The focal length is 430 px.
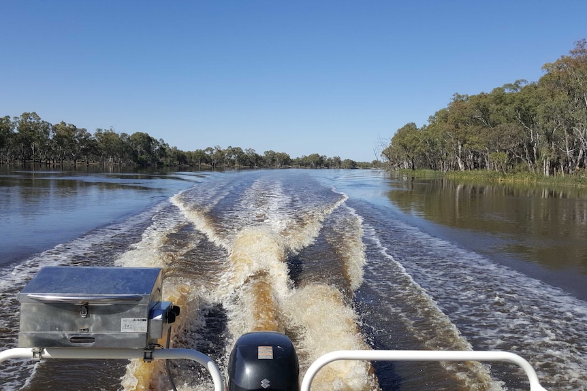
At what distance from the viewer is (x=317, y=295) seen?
7.07 meters

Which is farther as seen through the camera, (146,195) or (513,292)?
(146,195)

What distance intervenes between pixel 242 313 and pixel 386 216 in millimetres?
12956

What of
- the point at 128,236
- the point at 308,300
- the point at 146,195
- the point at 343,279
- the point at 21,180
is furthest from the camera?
the point at 21,180

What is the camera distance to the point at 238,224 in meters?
14.1

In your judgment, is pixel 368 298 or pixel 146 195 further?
pixel 146 195

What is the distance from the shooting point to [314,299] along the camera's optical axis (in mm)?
6875

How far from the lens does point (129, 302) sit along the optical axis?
2.28 meters

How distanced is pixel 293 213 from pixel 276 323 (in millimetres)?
11091

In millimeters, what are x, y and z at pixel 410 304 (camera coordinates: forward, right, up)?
(7184, 1931, -1812)

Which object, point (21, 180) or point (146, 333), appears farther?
point (21, 180)

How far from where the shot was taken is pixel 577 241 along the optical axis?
43.7 ft

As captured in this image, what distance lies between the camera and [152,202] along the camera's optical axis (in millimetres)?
21375

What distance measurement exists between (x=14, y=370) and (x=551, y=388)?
581cm

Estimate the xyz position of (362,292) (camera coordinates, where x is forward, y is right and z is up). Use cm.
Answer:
(784, 125, -174)

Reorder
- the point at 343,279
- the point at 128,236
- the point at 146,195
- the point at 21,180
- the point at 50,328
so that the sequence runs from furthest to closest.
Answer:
the point at 21,180
the point at 146,195
the point at 128,236
the point at 343,279
the point at 50,328

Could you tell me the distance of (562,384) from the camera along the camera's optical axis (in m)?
4.72

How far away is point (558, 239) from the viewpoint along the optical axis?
45.0ft

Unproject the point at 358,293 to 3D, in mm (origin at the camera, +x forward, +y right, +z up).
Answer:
(7734, 1158, -1745)

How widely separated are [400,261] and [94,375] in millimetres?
7333

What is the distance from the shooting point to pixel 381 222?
55.2 feet

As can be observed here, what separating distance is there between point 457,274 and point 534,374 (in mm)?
7388

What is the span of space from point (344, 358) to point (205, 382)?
2.81 m
